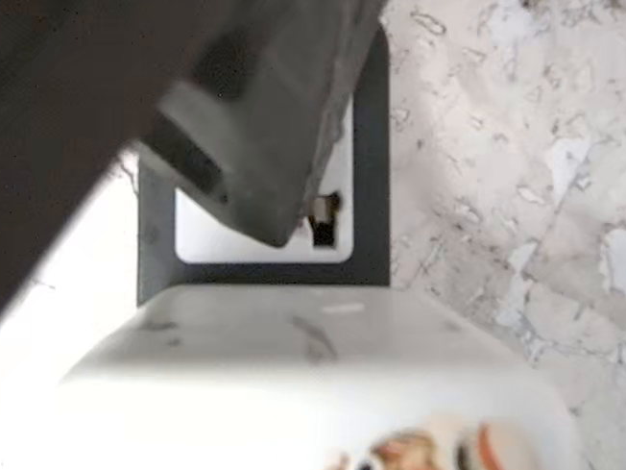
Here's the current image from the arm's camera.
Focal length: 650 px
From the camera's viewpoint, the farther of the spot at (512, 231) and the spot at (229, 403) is the spot at (512, 231).
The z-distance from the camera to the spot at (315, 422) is 2.5 inches.
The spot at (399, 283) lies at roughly 6.3 inches from the camera.
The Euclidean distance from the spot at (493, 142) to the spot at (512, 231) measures 0.8 inches.
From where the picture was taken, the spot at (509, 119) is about 6.2 inches away.
